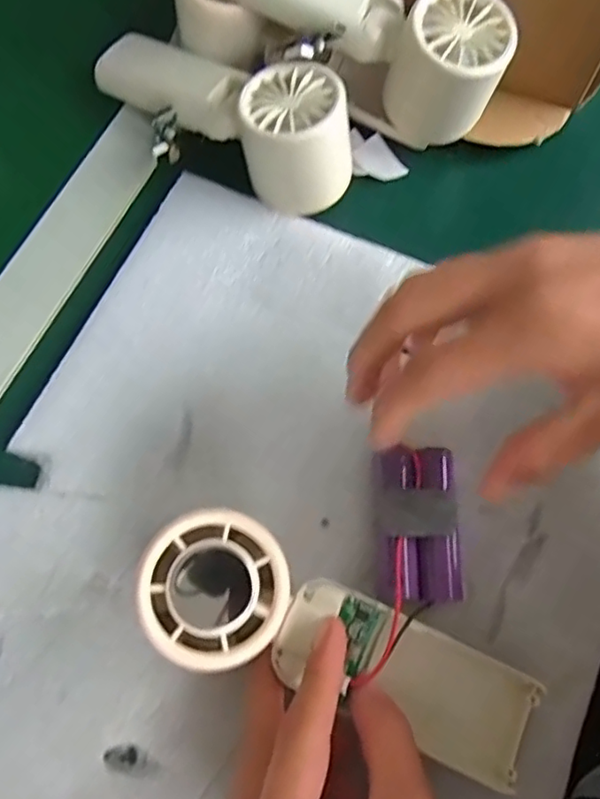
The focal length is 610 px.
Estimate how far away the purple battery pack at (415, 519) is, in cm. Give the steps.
Opposite edges: (406, 446), (417, 604)
True size ≈ 7.0 cm
Size in pixels = √((417 - 406)² + (604 - 446)²) = 158 px
Depth = focal length · true size / size in pixels = 610 · 7.0 / 158 = 27.0 cm
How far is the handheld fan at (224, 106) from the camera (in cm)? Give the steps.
Opposite edges: (118, 38), (343, 195)
True size ≈ 14.7 cm
Size in pixels = √((343 - 118)² + (195 - 38)²) = 274 px
Depth = focal length · true size / size in pixels = 610 · 14.7 / 274 = 32.7 cm
